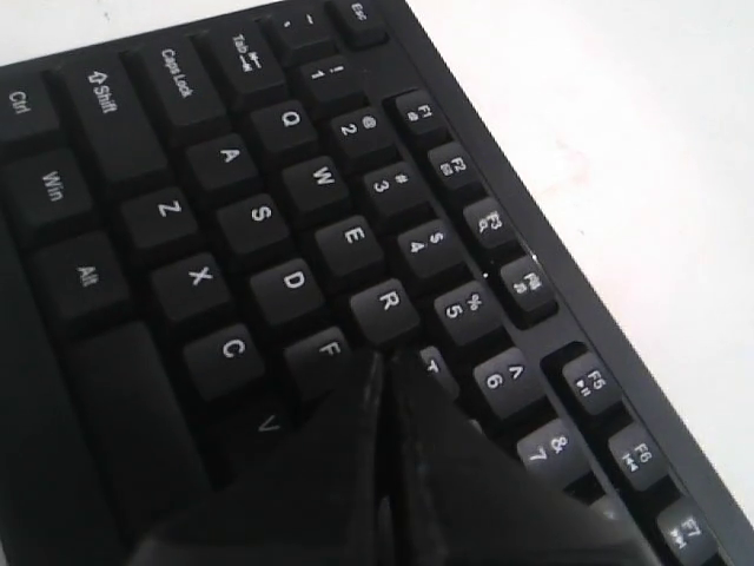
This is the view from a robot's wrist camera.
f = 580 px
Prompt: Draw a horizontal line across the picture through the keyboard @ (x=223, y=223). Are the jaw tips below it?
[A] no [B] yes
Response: B

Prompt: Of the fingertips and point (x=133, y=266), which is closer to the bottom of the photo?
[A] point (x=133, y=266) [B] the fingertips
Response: B

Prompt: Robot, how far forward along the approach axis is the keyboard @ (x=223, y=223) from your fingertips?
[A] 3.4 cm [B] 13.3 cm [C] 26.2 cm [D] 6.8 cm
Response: A

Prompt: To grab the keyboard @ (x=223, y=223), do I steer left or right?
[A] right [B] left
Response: B

